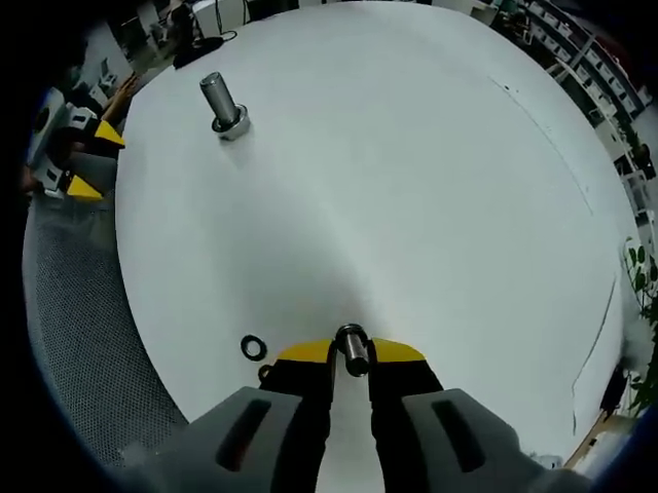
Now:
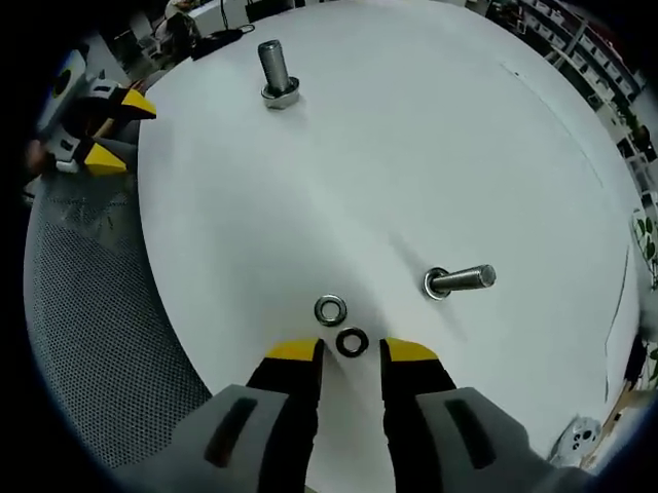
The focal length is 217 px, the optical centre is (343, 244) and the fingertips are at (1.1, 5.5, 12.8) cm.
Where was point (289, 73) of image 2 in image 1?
[236, 103]
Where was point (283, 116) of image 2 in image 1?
[233, 147]
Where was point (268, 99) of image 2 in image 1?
[217, 131]
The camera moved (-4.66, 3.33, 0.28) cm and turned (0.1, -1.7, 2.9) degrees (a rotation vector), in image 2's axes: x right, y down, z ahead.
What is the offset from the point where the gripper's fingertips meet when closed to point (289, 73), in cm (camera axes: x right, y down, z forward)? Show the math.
Same point in image 1: (236, 103)
Lens distortion: too large to triangulate
Depth ≈ 18.6 cm
Right of the camera ≈ -6.2 cm
Down from the camera ≈ -19.8 cm
Offset = (right, down, depth) - fingertips = (-6.2, -19.8, 18.6) - (1.1, 5.5, 12.8) = (-7.3, -25.3, 5.8) cm
Between the fingers? no
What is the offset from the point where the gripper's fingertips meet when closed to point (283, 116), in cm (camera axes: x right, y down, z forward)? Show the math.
Same point in image 1: (233, 147)
Lens distortion: too large to triangulate
Depth ≈ 16.6 cm
Right of the camera ≈ -5.4 cm
Down from the camera ≈ -11.6 cm
Offset = (right, down, depth) - fingertips = (-5.4, -11.6, 16.6) - (1.1, 5.5, 12.8) = (-6.5, -17.1, 3.8) cm
Between the fingers? no
